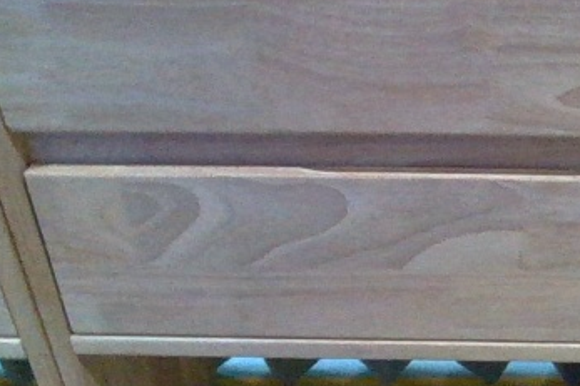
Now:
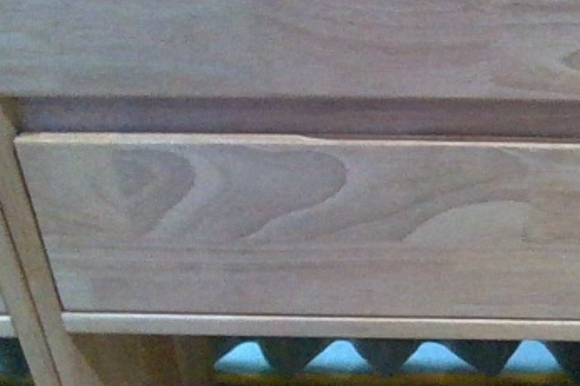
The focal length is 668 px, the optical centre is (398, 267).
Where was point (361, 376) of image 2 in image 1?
[361, 380]
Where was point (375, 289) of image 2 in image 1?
[375, 314]
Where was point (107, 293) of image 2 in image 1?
[115, 316]
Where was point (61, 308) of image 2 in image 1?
[69, 331]
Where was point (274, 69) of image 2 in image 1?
[277, 106]
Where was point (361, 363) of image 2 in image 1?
[361, 367]
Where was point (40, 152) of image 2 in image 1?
[50, 185]
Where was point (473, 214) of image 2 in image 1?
[471, 243]
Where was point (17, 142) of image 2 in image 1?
[27, 175]
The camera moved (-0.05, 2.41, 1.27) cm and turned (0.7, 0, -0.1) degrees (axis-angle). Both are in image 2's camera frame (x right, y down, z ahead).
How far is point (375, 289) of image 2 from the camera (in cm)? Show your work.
In image 1: (375, 314)
Lens distortion: small
Corrected for the turn = (375, 314) rotated by (-0.7, 0, 0.1) degrees = (375, 322)
Shift in y = 322 - 289 = 33 px
Pixels from centre = 322 - 267 = 55 px
Depth = (focal length * move down - pixels from centre * move ahead) / shift = (668 * 2.41 - 55 * 1.27) / 33 = (1609.88 - 69.85) / 33 = 1540.03 / 33 = 46.7 cm
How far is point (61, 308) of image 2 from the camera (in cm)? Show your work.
In image 1: (69, 331)
Lens distortion: small
Corrected for the turn = (69, 331) rotated by (-0.7, 0, 0.1) degrees = (68, 339)
Shift in y = 339 - 308 = 31 px
Pixels from centre = 339 - 267 = 72 px
Depth = (focal length * move down - pixels from centre * move ahead) / shift = (668 * 2.41 - 72 * 1.27) / 31 = (1609.88 - 91.44) / 31 = 1518.44 / 31 = 49.0 cm
